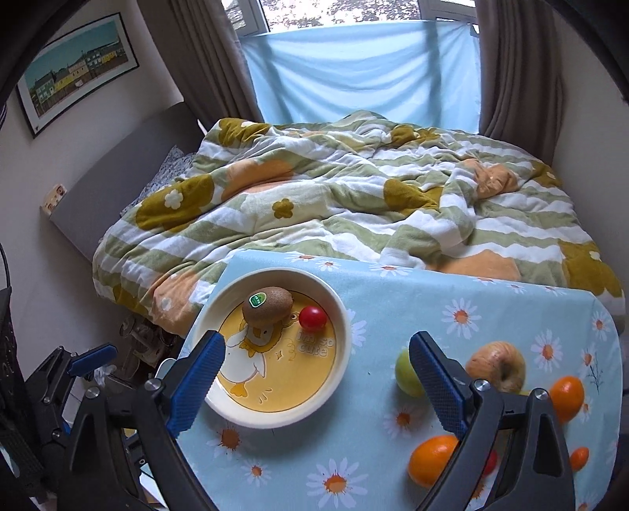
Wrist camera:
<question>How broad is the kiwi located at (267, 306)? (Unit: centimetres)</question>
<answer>4.5 cm</answer>
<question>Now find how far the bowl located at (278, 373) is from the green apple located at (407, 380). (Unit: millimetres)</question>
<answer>145 mm</answer>
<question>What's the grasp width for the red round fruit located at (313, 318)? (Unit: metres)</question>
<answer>0.032 m</answer>
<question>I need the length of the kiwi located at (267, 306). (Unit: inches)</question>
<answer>2.5 in</answer>
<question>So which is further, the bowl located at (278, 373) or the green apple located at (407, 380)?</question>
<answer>the bowl</answer>
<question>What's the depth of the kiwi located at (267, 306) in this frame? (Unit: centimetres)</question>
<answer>27.9 cm</answer>
